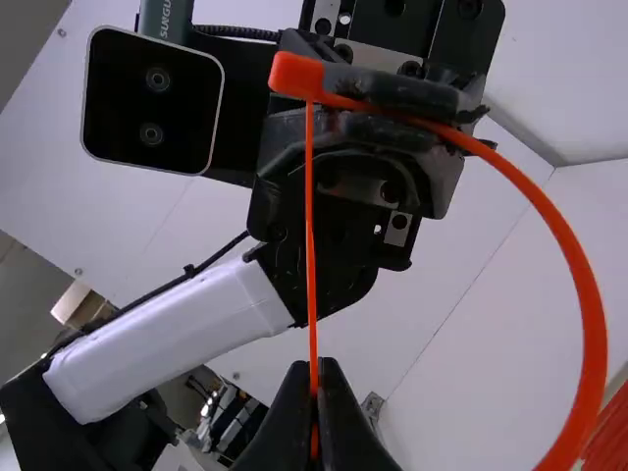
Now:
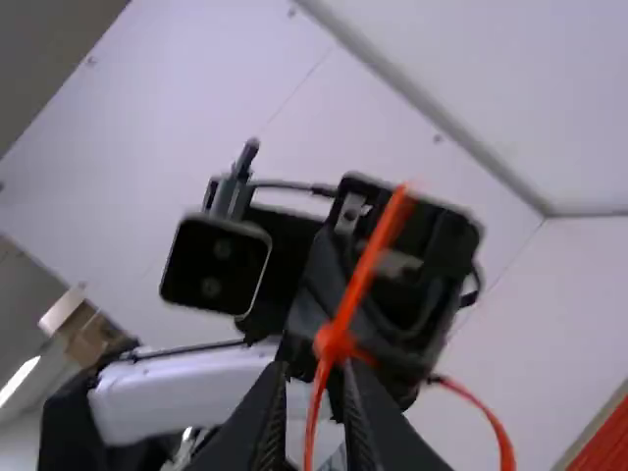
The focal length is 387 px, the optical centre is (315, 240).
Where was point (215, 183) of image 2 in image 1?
moved
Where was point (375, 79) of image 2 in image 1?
hidden
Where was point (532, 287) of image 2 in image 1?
[544, 241]
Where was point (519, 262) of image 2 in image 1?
[529, 216]
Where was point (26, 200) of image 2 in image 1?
[9, 189]
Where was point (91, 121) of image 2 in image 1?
[69, 99]
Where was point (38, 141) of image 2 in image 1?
[15, 125]
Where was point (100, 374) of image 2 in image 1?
moved
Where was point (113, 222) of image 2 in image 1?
[103, 204]
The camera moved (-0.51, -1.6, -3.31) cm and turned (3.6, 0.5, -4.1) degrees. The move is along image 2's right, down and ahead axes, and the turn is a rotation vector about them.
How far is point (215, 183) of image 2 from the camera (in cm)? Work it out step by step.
Match in image 1: it moved, so can't triangulate
Depth by eye: about 19.1 cm
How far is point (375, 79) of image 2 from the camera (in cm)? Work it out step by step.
Match in image 1: hidden, so can't triangulate
Depth by eye: about 81.9 cm
